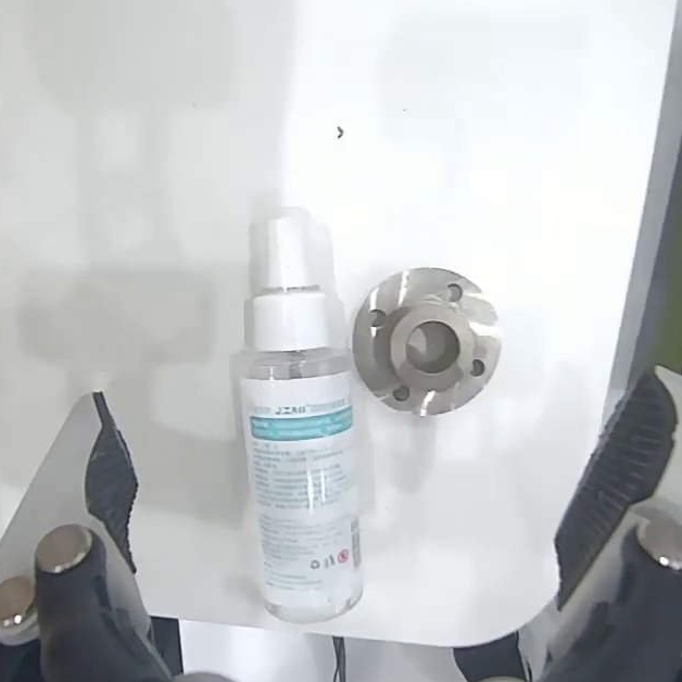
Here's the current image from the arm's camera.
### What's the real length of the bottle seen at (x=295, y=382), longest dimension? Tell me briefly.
Around 15.0 centimeters, longest side.

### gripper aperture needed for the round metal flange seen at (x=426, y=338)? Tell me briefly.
roughly 5.6 centimeters

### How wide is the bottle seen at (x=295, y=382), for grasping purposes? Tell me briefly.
It measures about 3.8 centimeters.

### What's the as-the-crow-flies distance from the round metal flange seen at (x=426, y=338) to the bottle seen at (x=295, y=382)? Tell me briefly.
It's about 4.9 centimeters.

